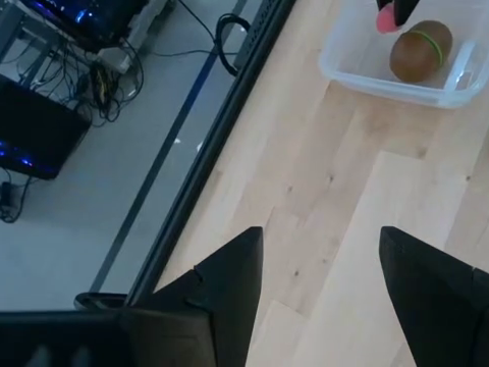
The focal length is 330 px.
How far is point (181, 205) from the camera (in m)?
0.434
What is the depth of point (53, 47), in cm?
207.5
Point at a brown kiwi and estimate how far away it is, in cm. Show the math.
Position in the image: (421, 50)
Edge pixels: (404, 34), (438, 68)
Span in the image = sqrt((438 - 404)^2 + (68 - 34)^2) = 48 px
True span ≈ 5.0 cm
Distance = focal length * true span / span in the image = 330 * 5.0 / 48 = 34.4 cm
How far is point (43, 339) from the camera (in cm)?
3.5
